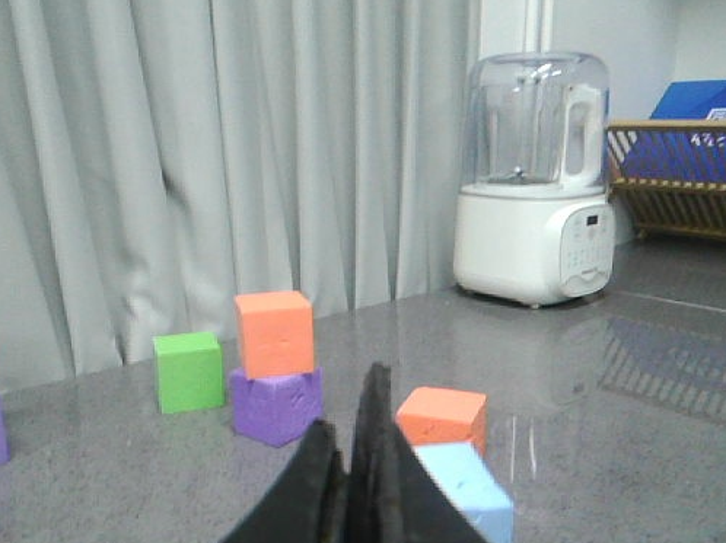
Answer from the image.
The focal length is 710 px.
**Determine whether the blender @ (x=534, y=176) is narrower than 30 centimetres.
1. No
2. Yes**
2.

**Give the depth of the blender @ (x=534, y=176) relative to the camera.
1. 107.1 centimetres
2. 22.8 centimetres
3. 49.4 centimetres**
1.

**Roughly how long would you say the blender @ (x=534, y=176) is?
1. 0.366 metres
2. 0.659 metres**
1.

